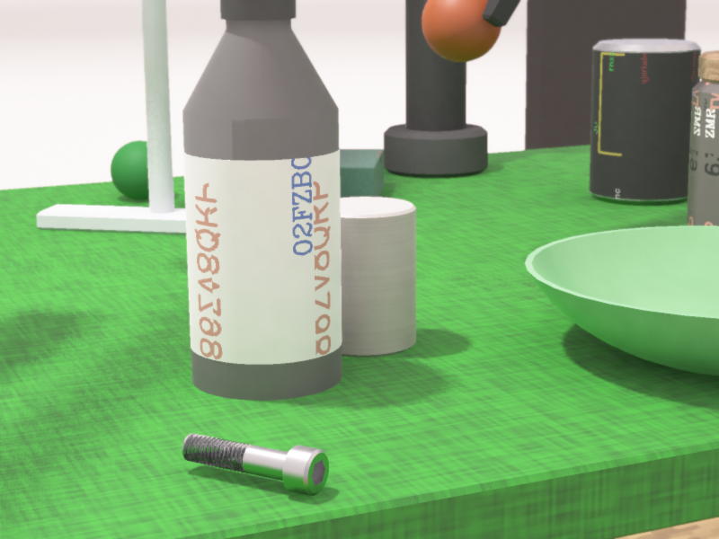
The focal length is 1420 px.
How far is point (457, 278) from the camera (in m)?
0.770
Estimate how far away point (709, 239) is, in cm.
70.7
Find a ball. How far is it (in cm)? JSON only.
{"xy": [131, 170], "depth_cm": 99.5}
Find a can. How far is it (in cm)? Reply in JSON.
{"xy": [642, 120], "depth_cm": 96.2}
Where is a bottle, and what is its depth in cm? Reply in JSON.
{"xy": [262, 213], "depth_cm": 54.8}
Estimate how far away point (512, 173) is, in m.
1.121
